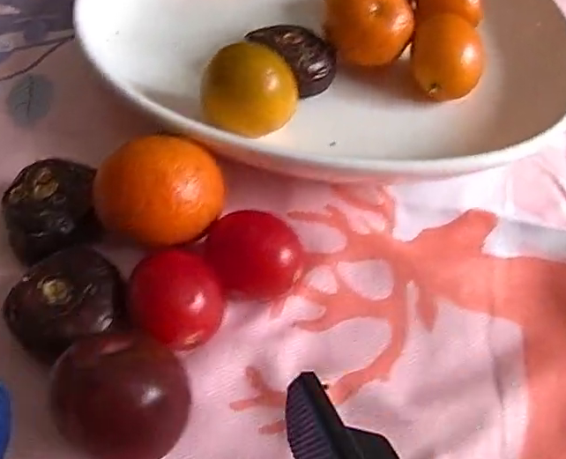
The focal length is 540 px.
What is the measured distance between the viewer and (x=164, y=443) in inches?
5.24

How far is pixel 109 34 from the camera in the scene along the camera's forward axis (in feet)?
0.770

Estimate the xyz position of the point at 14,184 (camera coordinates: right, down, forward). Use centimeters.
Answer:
(-9.9, -1.8, 18.4)

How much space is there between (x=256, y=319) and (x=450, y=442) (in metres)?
0.076

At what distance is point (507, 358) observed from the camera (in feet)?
0.563

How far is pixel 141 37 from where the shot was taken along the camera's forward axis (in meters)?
0.251

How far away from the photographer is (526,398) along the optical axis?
162 millimetres

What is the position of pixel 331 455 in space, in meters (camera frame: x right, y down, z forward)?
(0.010, 0.040, 0.092)

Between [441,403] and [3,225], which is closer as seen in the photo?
[441,403]

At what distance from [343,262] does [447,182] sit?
6.2 cm

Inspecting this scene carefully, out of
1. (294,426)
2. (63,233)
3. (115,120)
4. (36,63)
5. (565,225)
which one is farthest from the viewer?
(36,63)

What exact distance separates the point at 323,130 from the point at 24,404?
0.505ft

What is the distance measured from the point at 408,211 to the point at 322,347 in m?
0.067

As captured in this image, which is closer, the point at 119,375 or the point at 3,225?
the point at 119,375

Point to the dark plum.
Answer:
(121, 399)

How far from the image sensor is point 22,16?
28.5 cm

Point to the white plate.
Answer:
(513, 130)

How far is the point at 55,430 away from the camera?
14.9 centimetres

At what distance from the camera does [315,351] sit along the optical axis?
6.79 inches
